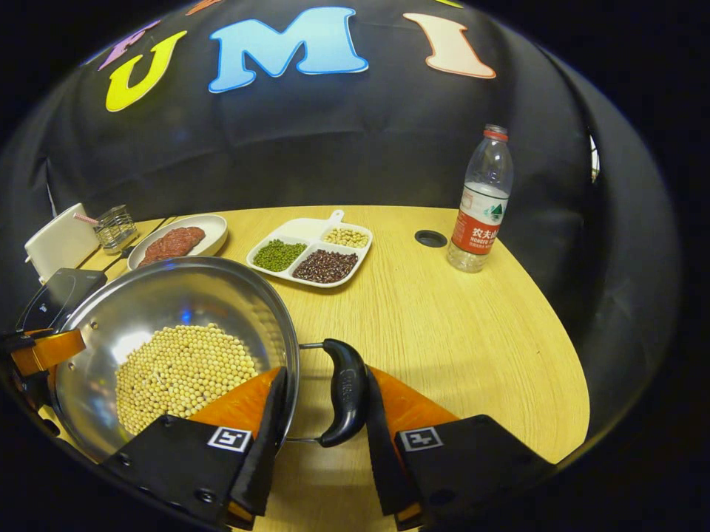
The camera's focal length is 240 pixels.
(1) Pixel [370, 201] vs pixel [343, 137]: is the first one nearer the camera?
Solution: No
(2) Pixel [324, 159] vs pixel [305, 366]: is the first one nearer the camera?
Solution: No
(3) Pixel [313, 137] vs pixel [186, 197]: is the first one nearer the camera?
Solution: Yes
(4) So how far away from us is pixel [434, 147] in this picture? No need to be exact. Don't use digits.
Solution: Four hundred forty-seven millimetres
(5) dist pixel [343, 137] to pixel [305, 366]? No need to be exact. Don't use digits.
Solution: Four hundred eighty-two millimetres
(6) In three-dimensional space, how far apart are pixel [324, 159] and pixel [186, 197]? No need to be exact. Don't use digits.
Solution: Four hundred one millimetres
